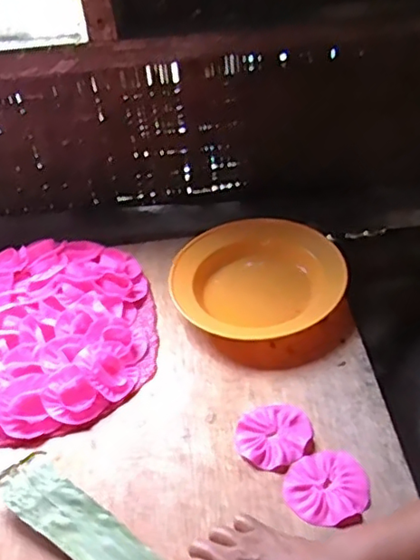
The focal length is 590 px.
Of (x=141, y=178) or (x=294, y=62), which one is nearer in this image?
(x=294, y=62)

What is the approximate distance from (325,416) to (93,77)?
57.0 centimetres

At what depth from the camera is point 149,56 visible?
0.774 meters

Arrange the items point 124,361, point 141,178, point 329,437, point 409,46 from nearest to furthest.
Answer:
point 329,437 < point 124,361 < point 409,46 < point 141,178

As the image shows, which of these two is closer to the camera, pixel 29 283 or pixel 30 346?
pixel 30 346

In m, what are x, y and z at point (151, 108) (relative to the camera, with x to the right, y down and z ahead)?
(-0.085, -0.249, 0.885)

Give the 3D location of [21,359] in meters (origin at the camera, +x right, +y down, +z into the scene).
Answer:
(-0.217, 0.092, 0.682)

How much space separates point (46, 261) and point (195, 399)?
30.2cm

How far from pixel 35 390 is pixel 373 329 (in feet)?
1.872

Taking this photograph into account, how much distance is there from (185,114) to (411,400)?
52.9 centimetres

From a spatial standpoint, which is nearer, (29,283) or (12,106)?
(29,283)

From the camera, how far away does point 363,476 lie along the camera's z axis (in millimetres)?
550

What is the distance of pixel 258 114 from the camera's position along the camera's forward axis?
0.908 meters

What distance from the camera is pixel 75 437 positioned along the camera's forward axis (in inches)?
24.60

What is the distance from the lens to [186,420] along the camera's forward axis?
0.634 metres

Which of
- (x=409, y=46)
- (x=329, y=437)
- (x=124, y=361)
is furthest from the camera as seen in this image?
(x=409, y=46)

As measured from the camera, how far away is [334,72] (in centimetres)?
87.0

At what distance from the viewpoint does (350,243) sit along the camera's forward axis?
1008 millimetres

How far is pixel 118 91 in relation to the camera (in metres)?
0.867

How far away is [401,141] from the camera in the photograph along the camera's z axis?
36.88 inches

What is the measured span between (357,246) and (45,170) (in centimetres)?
52.6

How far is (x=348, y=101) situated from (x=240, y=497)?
61.2 centimetres

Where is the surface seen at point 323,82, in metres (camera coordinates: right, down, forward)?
(0.167, -0.288, 0.883)
